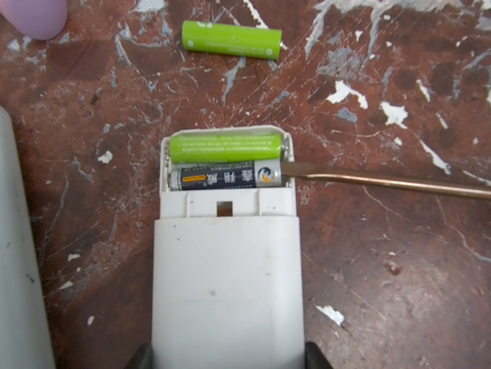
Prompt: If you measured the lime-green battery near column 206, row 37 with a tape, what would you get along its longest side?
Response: Approx. 4.2 cm.

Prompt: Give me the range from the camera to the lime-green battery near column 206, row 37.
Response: Approx. 11.1 cm.

